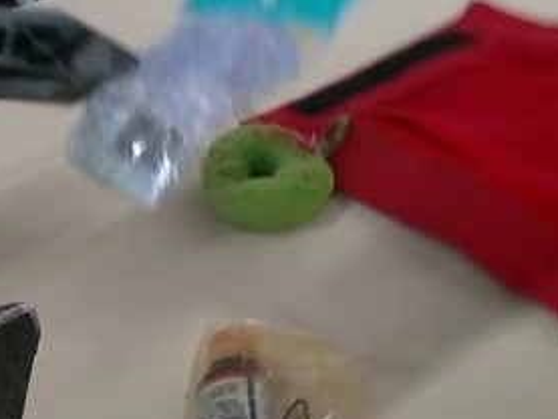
The depth of the spot at column 220, row 357 is 10.9 inches.
A straight line from the spot at column 218, row 202 to the spot at column 532, row 174 would be 5.4 inches long.
Of the spot at column 45, row 47 and the spot at column 532, row 174, the camera is closer to the spot at column 45, row 47.
In camera coordinates, the spot at column 218, row 202 has a depth of 14.4 inches.
Between the spot at column 45, row 47 and the spot at column 220, row 357, the distance is 5.1 inches.
Taking depth into account, the spot at column 276, row 27 and the spot at column 490, row 317 are 5.2 inches apart.
